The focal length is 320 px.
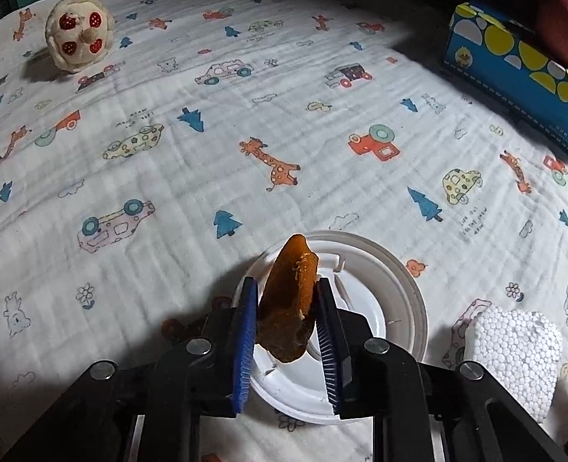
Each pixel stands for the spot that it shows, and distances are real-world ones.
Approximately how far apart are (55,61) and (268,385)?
35.1 cm

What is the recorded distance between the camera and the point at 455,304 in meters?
0.167

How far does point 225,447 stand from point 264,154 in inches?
7.12

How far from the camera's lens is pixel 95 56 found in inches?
10.17

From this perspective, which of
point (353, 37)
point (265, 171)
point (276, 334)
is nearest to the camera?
point (276, 334)

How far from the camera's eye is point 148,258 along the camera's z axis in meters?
0.170

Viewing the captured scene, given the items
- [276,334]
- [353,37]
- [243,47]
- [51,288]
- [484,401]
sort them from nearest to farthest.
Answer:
[484,401], [276,334], [51,288], [243,47], [353,37]

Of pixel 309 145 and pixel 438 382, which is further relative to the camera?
pixel 309 145

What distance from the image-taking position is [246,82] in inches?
10.06

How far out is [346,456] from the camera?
0.124 m

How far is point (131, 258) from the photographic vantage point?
0.552 feet

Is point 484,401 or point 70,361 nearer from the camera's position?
point 484,401

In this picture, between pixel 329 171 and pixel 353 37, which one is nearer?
pixel 329 171

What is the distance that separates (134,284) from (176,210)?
0.052 meters

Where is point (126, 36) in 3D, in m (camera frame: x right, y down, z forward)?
(-0.190, -0.229, 0.294)

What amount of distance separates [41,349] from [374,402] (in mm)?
174

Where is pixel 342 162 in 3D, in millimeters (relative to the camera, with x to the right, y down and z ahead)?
(41, -47, 216)

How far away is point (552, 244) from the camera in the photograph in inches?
7.43

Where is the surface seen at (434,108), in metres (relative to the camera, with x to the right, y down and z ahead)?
(0.144, -0.114, 0.261)

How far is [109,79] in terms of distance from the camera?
0.252 meters

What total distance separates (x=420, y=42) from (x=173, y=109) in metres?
0.329

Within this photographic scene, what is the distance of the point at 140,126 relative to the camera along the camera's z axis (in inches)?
8.70

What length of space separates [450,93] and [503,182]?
4.78 inches
